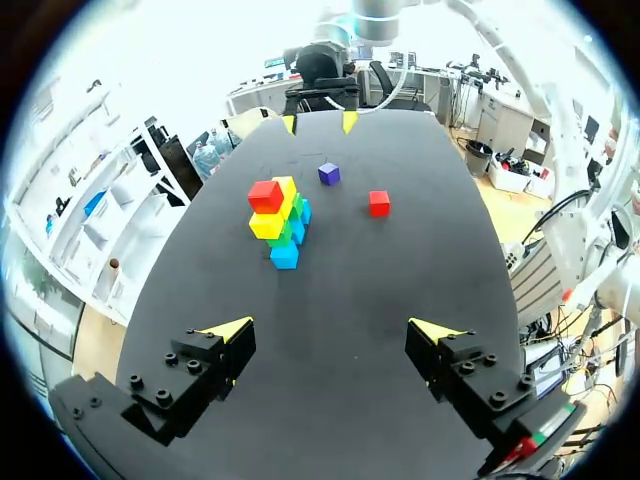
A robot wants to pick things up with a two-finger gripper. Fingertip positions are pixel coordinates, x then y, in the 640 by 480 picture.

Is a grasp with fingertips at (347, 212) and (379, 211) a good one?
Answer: No

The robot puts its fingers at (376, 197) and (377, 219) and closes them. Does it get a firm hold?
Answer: Yes

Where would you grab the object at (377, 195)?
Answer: [[363, 208], [393, 206]]

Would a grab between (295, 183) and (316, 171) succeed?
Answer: No

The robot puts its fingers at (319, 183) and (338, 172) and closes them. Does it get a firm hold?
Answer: Yes

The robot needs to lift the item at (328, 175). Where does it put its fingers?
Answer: [[312, 185], [344, 169]]

